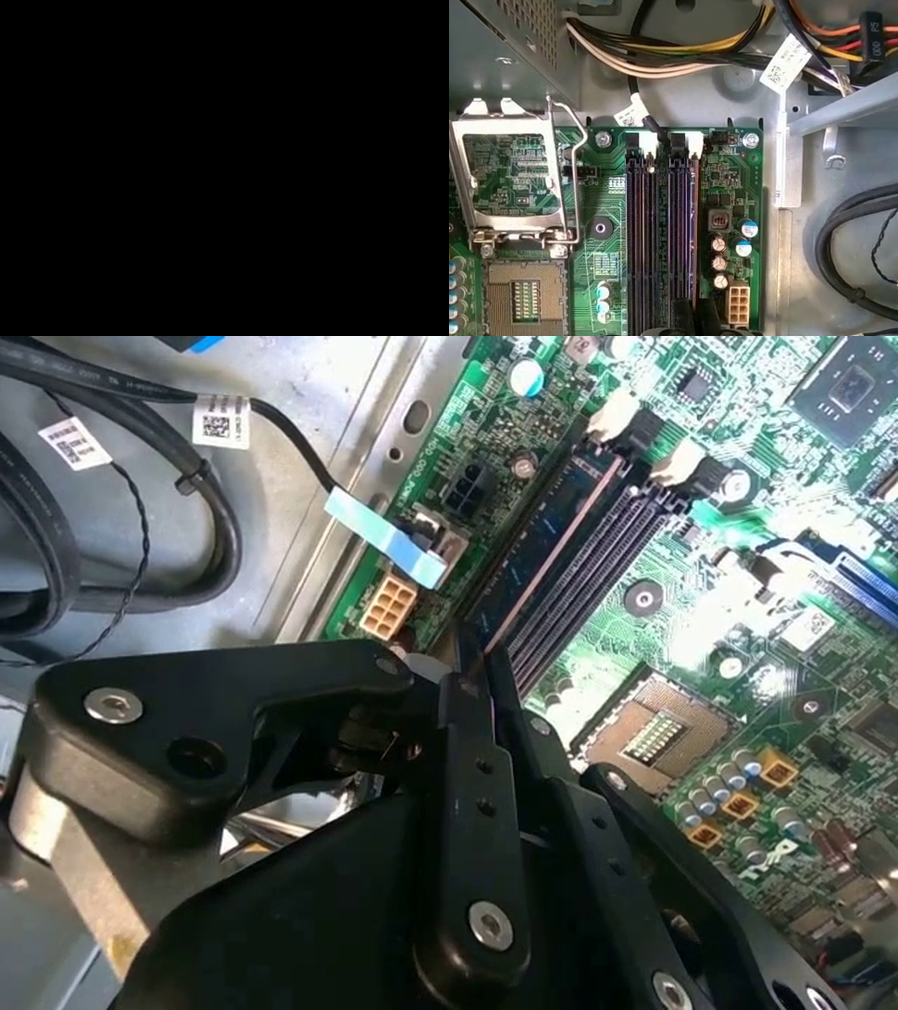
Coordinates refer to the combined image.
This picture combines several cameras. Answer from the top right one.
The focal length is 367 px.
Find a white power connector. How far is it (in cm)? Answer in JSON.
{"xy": [739, 305], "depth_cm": 17.4}
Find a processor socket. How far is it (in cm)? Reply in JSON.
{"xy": [524, 302], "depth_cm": 18.2}
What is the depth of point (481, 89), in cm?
13.9
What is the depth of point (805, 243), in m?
0.20
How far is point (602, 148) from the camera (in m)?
0.18
